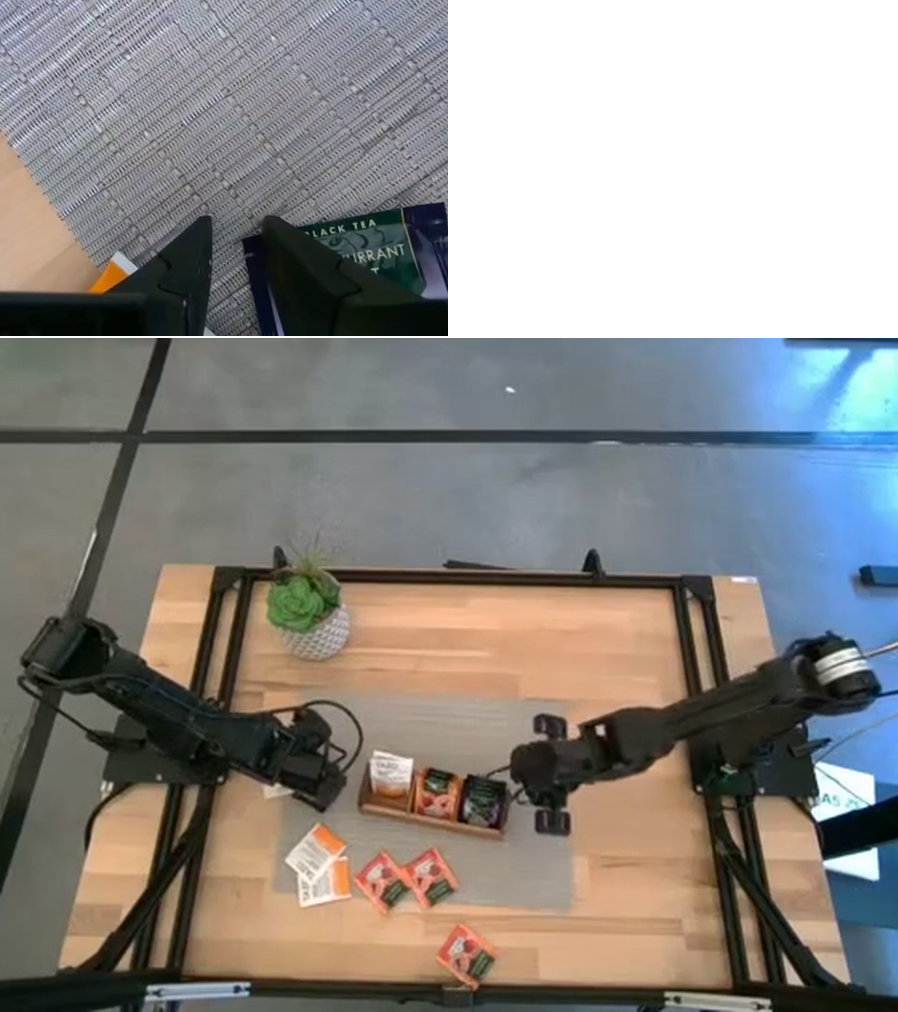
### From the camera, how far is the grey mat seen at (226, 141) in centimeters?
I'd say 11.7 cm.

### Depth check: which is nearer the camera, the spot at (276, 37) or the spot at (372, 298)?
the spot at (372, 298)

### If you stretched a string from the spot at (181, 285) straight to the grey mat seen at (226, 141), how long would it be in centimeters?
6.7 cm

### depth of the spot at (181, 285)
I need it in centimeters.
About 5.9 cm from the camera.

### what depth is the spot at (168, 194) at
I need it in centimeters.
That's 11.6 cm.

### Work out how far the spot at (193, 32) is from the spot at (168, 194). I need it in centimeters.
They're about 6.1 cm apart.

